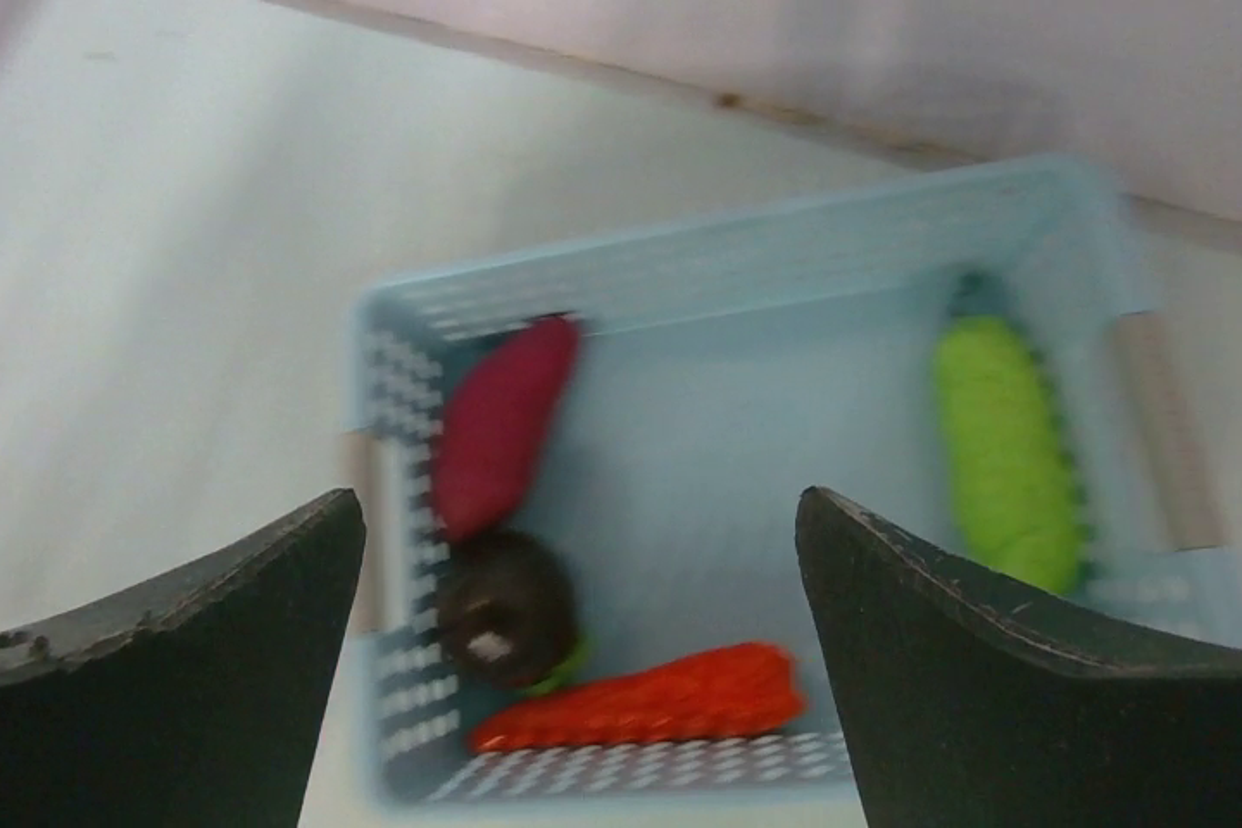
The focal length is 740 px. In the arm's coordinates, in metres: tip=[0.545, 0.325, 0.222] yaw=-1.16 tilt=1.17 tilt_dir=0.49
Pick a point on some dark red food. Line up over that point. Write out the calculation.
Dark red food: at (508, 423)
Spot straight below the gripper: (663, 575)
Gap right in the picture ≈ -0.062 m
Gap up in the picture ≈ 0.062 m
Picture right, in the arm's axes = (cos(yaw), sin(yaw)) = (cos(-1.16), sin(-1.16)) = (0.399, -0.917)
Picture up, in the arm's axes = (-sin(yaw), cos(yaw)) = (0.917, 0.399)
Move = gap right × picture right + gap up × picture up = -0.062 × (0.399, -0.917) + 0.062 × (0.917, 0.399) = (0.032, 0.082) m
New position = tip + move = (0.545, 0.325) + (0.032, 0.082) = (0.577, 0.407) m
Distance to move = √(0.032² + 0.082²) = 0.088 m
Lined up before moving (within 0.02 m)? 0.088 ≥ 0.02, so no
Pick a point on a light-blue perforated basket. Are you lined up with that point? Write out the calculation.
Light-blue perforated basket: at (740, 259)
Spot straight below the gripper: (663, 575)
Gap right in the picture ≈ 0.041 m
Gap up in the picture ≈ 0.126 m
Picture right, in the arm's axes = (cos(yaw), sin(yaw)) = (cos(-1.16), sin(-1.16)) = (0.399, -0.917)
Picture up, in the arm's axes = (-sin(yaw), cos(yaw)) = (0.917, 0.399)
Move = gap right × picture right + gap up × picture up = 0.041 × (0.399, -0.917) + 0.126 × (0.917, 0.399) = (0.132, 0.013) m
New position = tip + move = (0.545, 0.325) + (0.132, 0.013) = (0.677, 0.338) m
Distance to move = √(0.132² + 0.013²) = 0.133 m
Lined up (within 0.02 m)? 0.133 ≥ 0.02, so no
